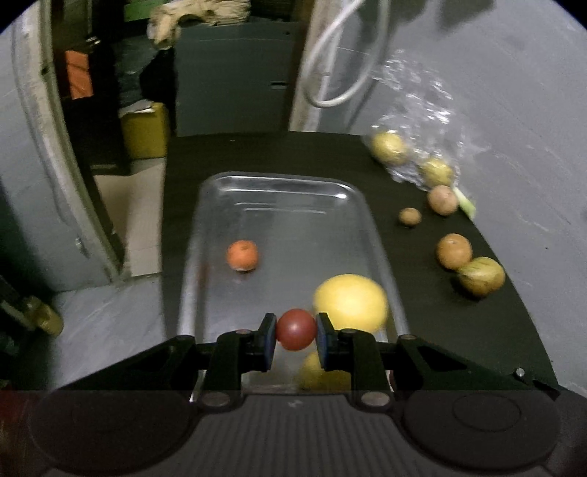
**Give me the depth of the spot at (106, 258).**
~849 mm

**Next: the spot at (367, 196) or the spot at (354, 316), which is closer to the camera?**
The spot at (354, 316)

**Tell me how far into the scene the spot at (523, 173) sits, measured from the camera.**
~290 mm

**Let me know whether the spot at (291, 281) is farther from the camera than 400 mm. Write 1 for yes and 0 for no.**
0

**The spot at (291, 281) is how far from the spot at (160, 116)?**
~1445 mm

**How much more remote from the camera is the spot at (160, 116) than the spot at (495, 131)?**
~906 mm

